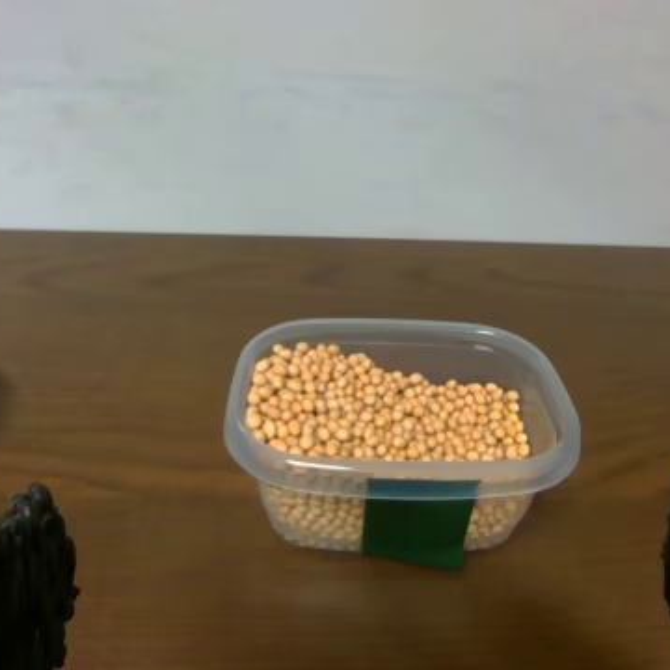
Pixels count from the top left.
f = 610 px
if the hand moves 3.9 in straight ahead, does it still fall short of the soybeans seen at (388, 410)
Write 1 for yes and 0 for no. 1
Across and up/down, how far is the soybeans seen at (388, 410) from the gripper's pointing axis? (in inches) Right by 0.6 in, down by 3.5 in
